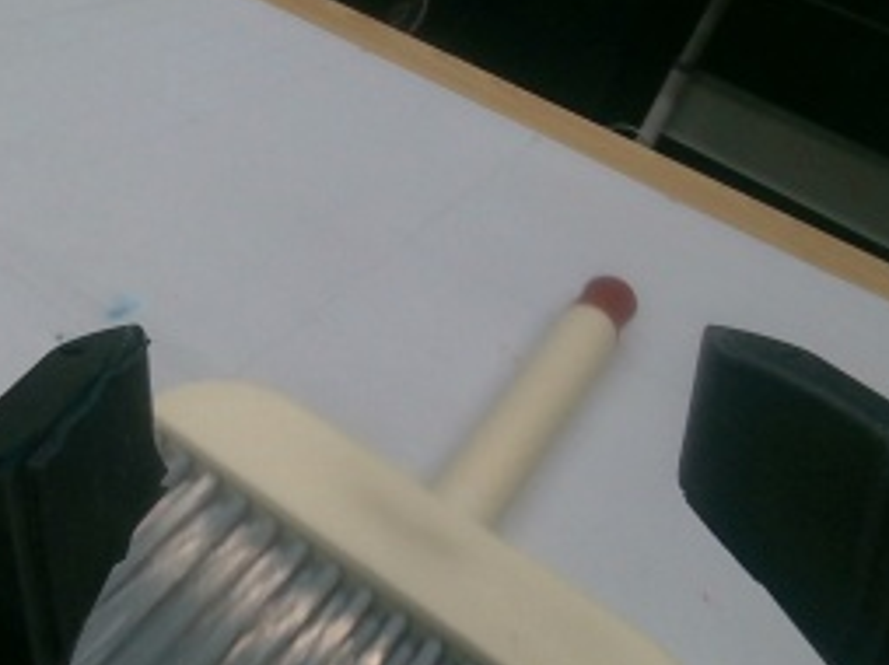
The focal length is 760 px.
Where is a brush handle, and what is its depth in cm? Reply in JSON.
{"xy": [481, 481], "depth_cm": 23.2}
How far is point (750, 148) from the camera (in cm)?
151.7
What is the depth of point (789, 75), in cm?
141.3
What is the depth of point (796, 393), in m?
0.080
